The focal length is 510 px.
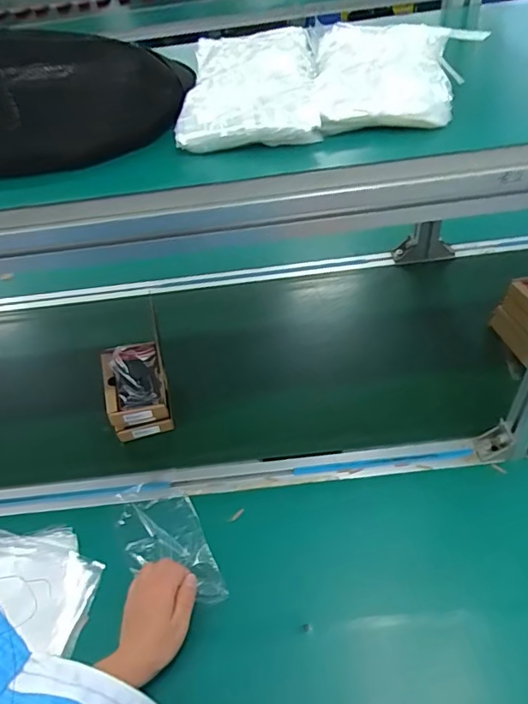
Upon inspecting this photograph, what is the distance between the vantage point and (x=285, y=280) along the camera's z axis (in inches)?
39.46

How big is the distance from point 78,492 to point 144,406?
0.493ft

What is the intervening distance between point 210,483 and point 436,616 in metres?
0.317

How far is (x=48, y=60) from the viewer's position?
43.7 cm

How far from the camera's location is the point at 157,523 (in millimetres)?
652

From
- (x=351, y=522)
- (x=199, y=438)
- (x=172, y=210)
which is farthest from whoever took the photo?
(x=199, y=438)

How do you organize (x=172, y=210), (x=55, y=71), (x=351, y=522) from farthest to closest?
(x=351, y=522) > (x=55, y=71) > (x=172, y=210)

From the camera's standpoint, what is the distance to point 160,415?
28.68 inches

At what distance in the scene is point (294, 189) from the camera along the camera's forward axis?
1.346ft

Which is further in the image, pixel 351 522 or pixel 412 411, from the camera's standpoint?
pixel 412 411

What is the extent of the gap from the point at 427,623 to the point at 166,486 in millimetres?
362

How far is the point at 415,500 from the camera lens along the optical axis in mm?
657

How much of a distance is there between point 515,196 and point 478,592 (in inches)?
17.14

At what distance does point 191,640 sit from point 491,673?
0.317 metres

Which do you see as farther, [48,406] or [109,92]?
[48,406]

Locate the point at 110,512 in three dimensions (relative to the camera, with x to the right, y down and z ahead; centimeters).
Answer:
(-20.7, 21.6, 68.0)

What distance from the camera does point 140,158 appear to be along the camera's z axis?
44.3cm

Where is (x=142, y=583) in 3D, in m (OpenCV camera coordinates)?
(-0.138, 0.264, 0.576)

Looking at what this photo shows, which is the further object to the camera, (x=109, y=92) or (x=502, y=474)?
(x=502, y=474)

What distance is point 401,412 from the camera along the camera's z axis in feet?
2.495

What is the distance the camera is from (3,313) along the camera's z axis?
100.4 cm

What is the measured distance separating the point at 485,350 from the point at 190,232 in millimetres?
607

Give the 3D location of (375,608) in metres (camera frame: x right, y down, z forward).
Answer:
(0.127, 0.293, 0.577)
